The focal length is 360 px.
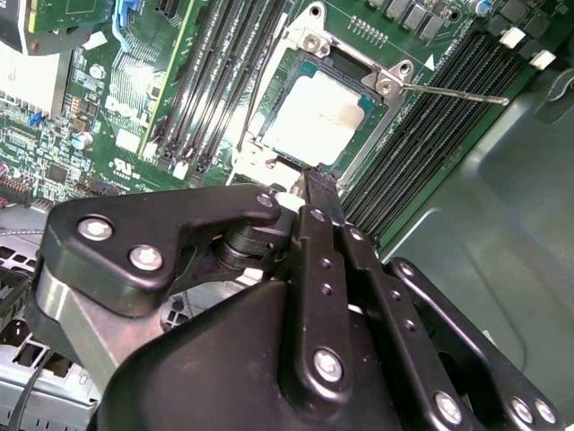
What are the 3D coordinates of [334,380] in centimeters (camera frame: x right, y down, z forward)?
(0.8, 2.9, 6.1)

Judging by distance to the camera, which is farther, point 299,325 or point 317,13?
point 317,13

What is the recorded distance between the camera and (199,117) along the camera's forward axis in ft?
0.674

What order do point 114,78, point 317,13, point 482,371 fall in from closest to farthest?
1. point 482,371
2. point 317,13
3. point 114,78

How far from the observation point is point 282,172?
0.219 meters

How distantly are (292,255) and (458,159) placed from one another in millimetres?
160

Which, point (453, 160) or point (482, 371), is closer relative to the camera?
point (482, 371)

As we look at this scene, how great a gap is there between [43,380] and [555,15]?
0.355 meters

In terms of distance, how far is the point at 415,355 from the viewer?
0.075 meters

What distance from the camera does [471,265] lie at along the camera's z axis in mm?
178

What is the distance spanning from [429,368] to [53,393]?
25.1 centimetres

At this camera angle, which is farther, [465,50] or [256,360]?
[465,50]

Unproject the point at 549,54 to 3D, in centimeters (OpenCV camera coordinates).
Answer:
(12.4, -7.5, 16.6)

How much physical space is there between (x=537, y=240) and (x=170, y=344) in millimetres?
159

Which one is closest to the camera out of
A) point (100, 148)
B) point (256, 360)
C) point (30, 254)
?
point (256, 360)

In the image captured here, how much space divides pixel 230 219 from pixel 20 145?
0.202 metres

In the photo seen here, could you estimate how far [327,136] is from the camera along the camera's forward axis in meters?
0.203

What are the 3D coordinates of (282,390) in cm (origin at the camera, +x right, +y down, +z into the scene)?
(-0.1, 3.1, 6.2)

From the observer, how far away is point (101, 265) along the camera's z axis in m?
0.065

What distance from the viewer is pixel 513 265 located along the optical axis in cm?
15.7

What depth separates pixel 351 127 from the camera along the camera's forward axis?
0.200m

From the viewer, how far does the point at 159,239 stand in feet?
0.253

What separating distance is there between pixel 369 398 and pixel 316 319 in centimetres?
1.8
